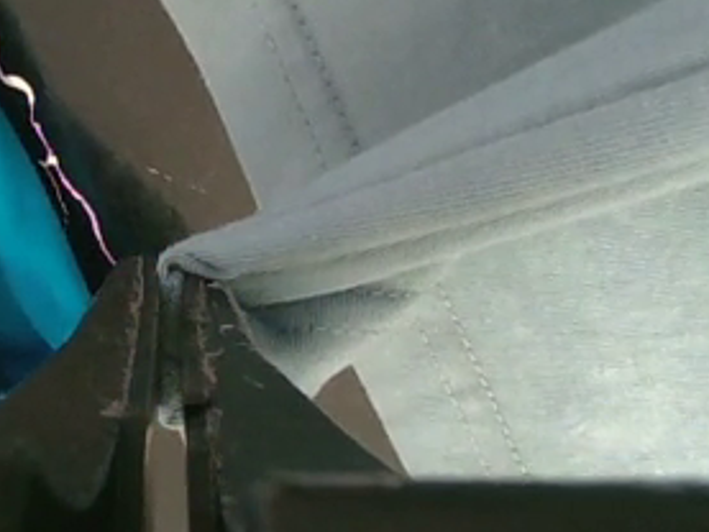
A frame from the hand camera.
Query: Say the depth of the spot at (551,47).
(A) 373 mm (B) 98 mm (C) 153 mm (D) 239 mm
Result: C
Query: If I drew a straight line from the spot at (382,16) to the spot at (646,187), how long would it be?
(A) 87 mm (B) 14 mm (C) 47 mm (D) 26 mm
Result: C
Query: dist the spot at (551,47) to the spot at (316,106)?
(A) 77 mm (B) 21 mm (C) 40 mm
Result: C
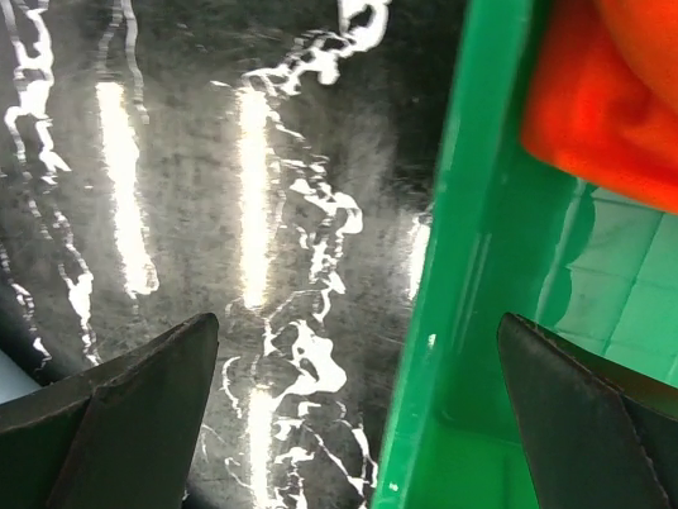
Query: Say the depth of the spot at (523,138).
(A) 56 mm (B) 269 mm (C) 94 mm (D) 159 mm
Result: D
Query: If I drew a straight line from the spot at (182,413) to the spot at (344,407), how long would it be?
(A) 59 mm (B) 272 mm (C) 126 mm
Result: C
Query: dist the spot at (605,123) to the spot at (523,138)?
(A) 26 mm (B) 13 mm
Result: A
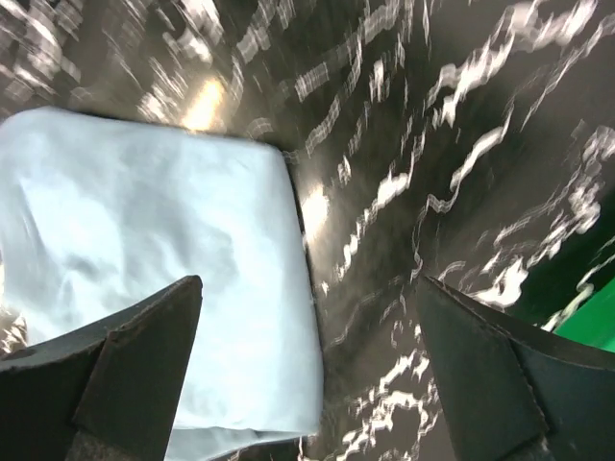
Query: Say the depth of the spot at (403,363).
(A) 335 mm (B) 663 mm
Result: A
Query: If I drew a straight line from the spot at (262,344) to the spot at (403,363), how long would it be?
(A) 127 mm (B) 255 mm (C) 64 mm (D) 512 mm
Result: A
Query: dist the spot at (61,240) to the spot at (548,211)?
(A) 1323 mm (B) 376 mm (C) 572 mm (D) 870 mm
Result: B
